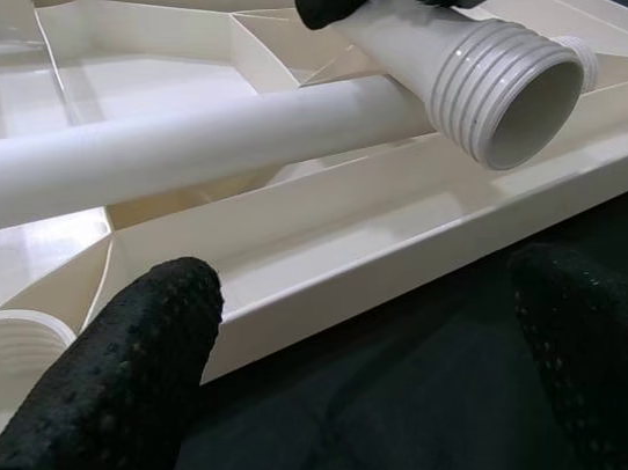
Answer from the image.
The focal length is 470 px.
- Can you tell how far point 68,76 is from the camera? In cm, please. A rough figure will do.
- Roughly 27 cm from the viewpoint.
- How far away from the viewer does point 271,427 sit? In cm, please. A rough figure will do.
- I'd estimate 15 cm.
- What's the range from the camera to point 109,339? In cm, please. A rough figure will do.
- Depth: 7 cm.
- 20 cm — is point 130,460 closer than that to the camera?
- Yes.
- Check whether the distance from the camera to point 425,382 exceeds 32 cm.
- No.
